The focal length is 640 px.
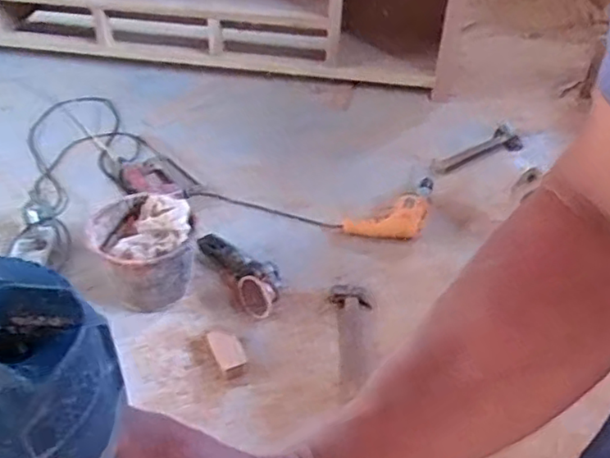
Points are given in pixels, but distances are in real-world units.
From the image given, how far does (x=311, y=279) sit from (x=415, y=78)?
3.269ft

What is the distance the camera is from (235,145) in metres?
1.798

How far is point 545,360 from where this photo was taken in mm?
303

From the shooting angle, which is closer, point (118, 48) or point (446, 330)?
point (446, 330)

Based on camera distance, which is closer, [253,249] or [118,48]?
[253,249]

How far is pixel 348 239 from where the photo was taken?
1.600 metres

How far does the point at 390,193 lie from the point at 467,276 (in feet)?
5.171

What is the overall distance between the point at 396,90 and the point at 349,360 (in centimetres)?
114.2

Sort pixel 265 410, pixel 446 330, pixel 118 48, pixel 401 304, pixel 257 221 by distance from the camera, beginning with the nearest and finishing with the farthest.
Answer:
1. pixel 446 330
2. pixel 265 410
3. pixel 401 304
4. pixel 257 221
5. pixel 118 48

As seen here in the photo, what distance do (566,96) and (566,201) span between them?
209.8 centimetres

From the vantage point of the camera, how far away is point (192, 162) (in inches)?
67.32

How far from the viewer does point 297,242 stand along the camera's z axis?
1.577 meters

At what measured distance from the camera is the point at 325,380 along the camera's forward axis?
50.55 inches

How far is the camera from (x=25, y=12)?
1.987m

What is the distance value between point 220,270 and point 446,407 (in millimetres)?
1178

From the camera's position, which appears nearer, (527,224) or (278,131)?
(527,224)

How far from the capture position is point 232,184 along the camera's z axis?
170.6cm

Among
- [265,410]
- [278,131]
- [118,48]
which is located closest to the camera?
[265,410]

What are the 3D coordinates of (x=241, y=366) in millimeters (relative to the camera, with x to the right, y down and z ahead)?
(-127, 274, 1270)

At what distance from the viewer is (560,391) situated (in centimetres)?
30.9

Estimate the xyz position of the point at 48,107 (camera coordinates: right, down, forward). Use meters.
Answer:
(-0.759, -0.361, 1.888)

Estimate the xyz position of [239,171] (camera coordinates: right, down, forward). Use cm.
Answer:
(-17.8, -15.5, 173.9)

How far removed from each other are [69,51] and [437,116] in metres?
1.217
